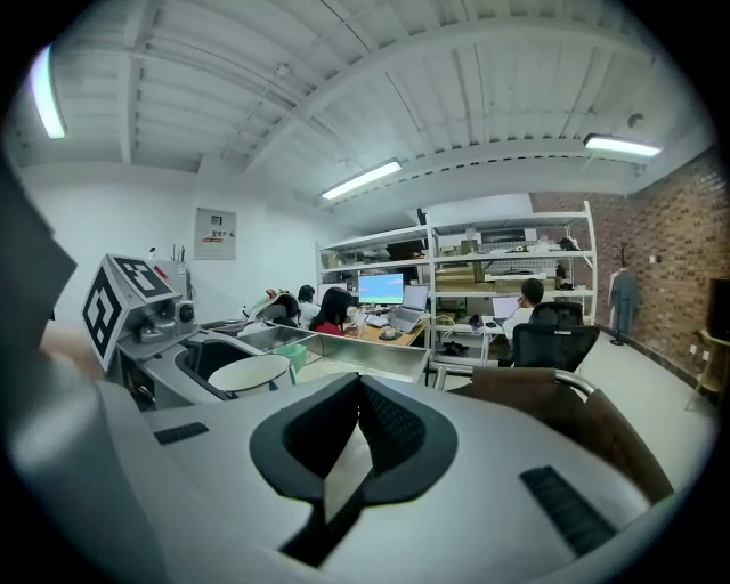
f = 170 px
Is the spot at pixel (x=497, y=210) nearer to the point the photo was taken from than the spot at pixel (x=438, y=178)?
no
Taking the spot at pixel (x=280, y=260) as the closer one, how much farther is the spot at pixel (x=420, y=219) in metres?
1.77
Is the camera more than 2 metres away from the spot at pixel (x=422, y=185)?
yes
